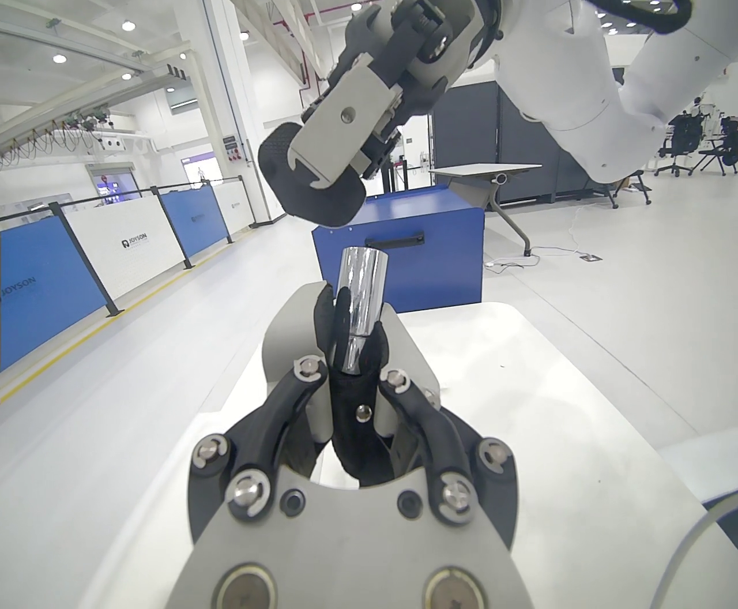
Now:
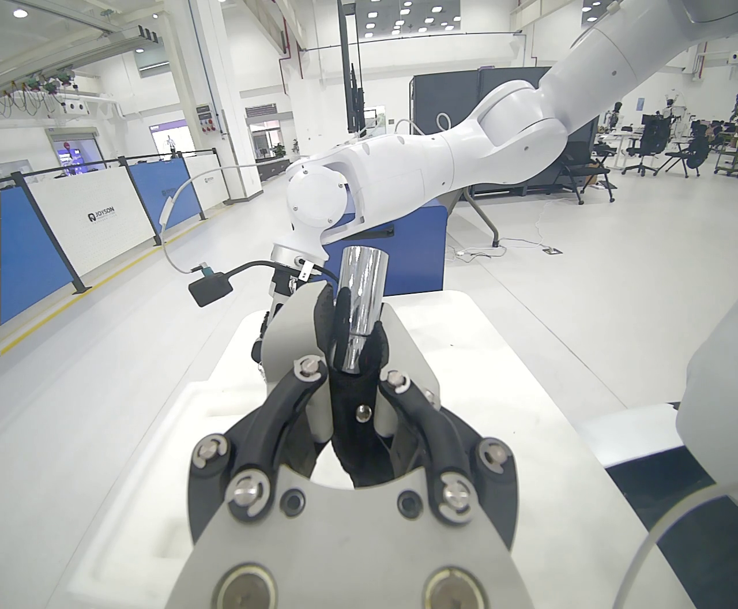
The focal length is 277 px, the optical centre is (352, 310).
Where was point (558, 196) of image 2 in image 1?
[590, 201]
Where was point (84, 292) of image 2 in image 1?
[117, 314]
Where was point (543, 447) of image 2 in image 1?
[641, 497]
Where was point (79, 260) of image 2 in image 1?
[113, 284]
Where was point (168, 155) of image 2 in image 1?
[198, 184]
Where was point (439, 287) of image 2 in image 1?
[478, 299]
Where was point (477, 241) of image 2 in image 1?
[506, 251]
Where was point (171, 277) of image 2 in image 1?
[199, 299]
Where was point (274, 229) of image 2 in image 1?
[298, 249]
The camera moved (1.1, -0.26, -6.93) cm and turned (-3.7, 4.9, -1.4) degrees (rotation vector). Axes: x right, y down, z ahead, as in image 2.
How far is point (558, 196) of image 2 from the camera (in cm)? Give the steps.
Match in image 1: (590, 201)
Lens distortion: too large to triangulate
Depth by eye ≈ 385.6 cm
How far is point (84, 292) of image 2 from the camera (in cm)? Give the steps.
Match in image 1: (117, 314)
Lens distortion: too large to triangulate
Depth by eye ≈ 278.0 cm
